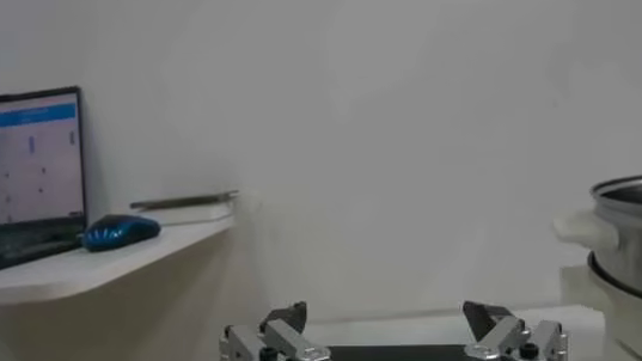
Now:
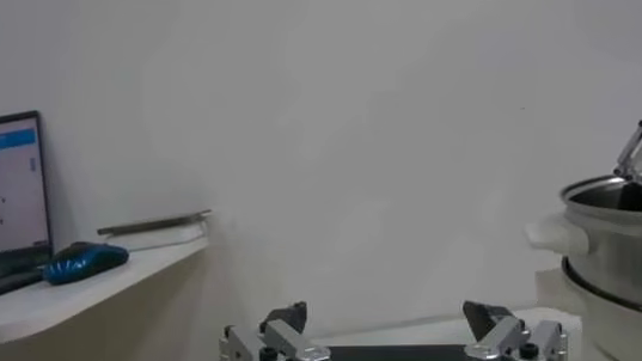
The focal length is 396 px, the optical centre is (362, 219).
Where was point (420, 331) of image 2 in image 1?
[436, 322]
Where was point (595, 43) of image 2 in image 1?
[635, 42]
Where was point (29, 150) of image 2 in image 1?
[69, 123]
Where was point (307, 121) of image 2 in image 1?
[337, 108]
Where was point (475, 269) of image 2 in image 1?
[495, 265]
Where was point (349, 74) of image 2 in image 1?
[382, 64]
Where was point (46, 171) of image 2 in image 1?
[83, 145]
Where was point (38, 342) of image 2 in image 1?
[69, 308]
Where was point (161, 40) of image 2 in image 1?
[200, 22]
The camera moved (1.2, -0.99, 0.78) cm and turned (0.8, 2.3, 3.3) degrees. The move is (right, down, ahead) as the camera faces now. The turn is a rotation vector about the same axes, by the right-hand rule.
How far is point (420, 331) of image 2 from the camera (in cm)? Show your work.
In image 1: (436, 322)
Lens distortion: small
Corrected for the turn = (436, 322) rotated by (-0.8, -2.3, -3.3) degrees = (426, 323)
Shift in y = 323 - 331 = -8 px, too small to triangulate
Depth by eye ≈ 65.2 cm
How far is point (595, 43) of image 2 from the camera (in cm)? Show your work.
In image 1: (635, 42)
Lens distortion: small
Corrected for the turn = (635, 42) rotated by (-0.8, -2.3, -3.3) degrees = (601, 39)
Shift in x = 601 - 595 = 6 px, too small to triangulate
Depth by eye ≈ 59.3 cm
